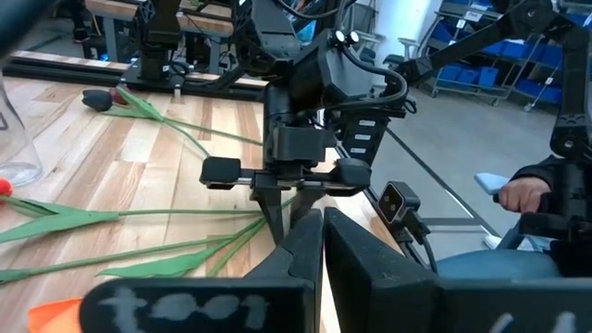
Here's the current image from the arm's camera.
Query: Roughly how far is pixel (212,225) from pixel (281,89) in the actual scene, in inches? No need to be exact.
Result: 7 inches.
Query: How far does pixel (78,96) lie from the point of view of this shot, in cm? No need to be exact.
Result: 56 centimeters.
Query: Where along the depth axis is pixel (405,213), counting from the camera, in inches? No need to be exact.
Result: 15 inches.
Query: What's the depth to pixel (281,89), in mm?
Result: 321 millimeters.
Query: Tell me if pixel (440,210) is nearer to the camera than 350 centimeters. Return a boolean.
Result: True
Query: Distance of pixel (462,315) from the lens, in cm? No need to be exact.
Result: 4 centimeters.
